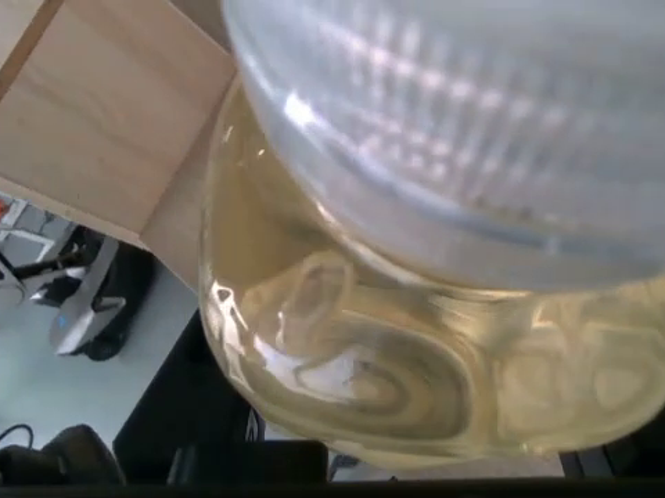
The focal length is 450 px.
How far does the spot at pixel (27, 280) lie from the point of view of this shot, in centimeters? 175.3
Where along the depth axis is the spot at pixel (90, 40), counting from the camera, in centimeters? 59.8
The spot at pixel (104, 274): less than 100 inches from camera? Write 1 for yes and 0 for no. 1
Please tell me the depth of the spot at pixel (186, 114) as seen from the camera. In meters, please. 0.712
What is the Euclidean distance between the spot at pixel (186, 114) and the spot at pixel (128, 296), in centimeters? 130.0
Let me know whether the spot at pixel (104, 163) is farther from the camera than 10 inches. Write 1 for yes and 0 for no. 1
